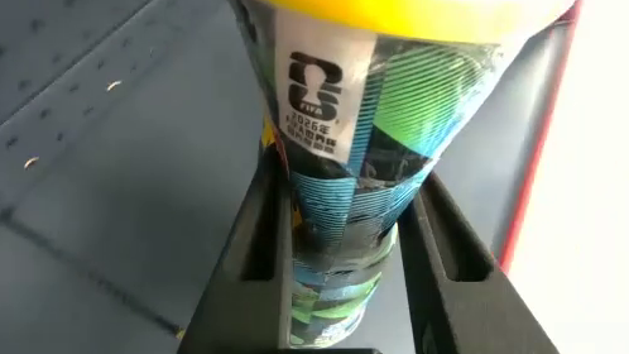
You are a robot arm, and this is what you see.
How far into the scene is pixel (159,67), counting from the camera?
About 34.0 cm
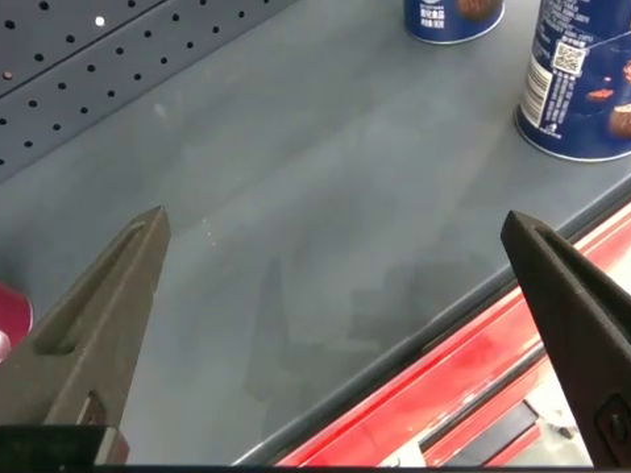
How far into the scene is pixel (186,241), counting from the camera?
About 26.7 cm
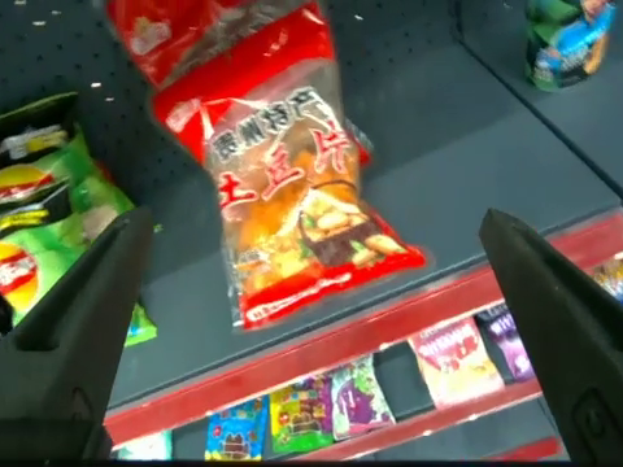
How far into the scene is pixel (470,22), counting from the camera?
About 53.0 cm
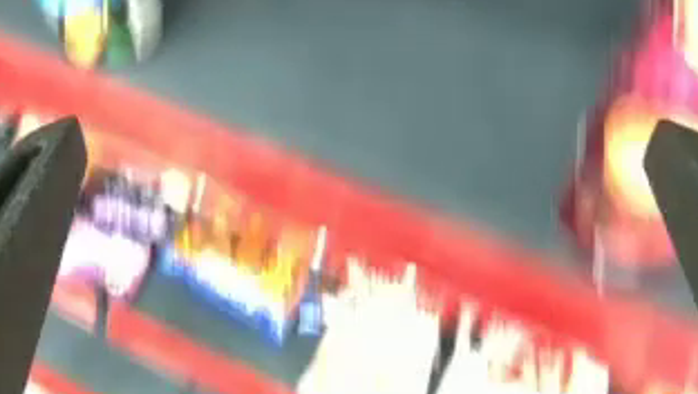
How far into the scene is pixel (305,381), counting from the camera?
About 74.6 cm
